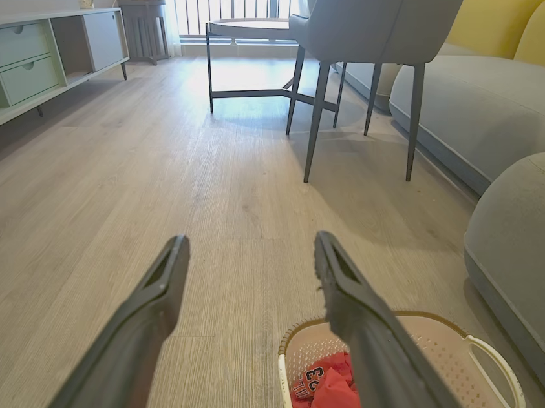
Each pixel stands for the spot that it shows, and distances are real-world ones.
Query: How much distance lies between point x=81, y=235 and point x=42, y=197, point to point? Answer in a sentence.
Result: The actual distance between point x=81, y=235 and point x=42, y=197 is close to 0.31 metres.
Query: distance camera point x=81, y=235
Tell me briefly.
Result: Measured from the camera, point x=81, y=235 is 0.89 metres away.
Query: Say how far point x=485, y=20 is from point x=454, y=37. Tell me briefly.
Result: Going straight from point x=485, y=20 to point x=454, y=37 covers 0.25 metres.
